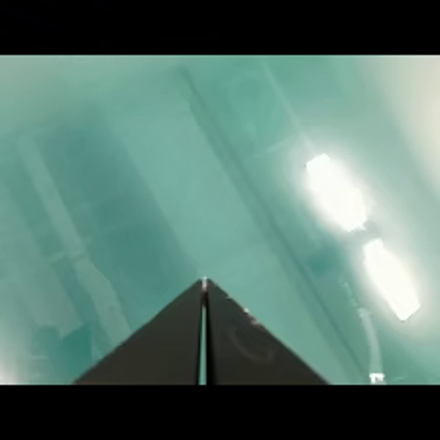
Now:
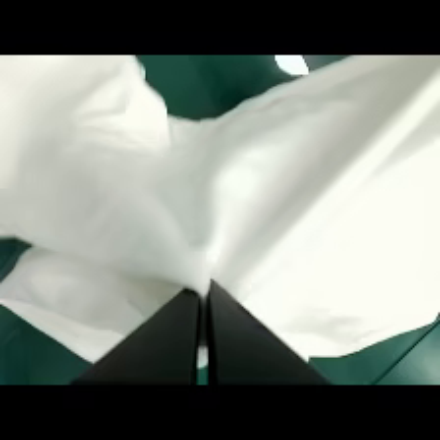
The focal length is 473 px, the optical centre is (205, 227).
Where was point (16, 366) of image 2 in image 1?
out of view
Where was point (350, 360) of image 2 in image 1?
out of view
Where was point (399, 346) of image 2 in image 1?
out of view
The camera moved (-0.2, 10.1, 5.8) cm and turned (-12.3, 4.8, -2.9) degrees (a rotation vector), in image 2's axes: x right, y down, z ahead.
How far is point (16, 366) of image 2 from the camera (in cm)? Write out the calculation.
In image 1: out of view, so can't triangulate
Depth by eye ≈ 34.2 cm
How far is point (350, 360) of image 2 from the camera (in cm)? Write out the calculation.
In image 1: out of view, so can't triangulate
Depth by eye ≈ 45.3 cm
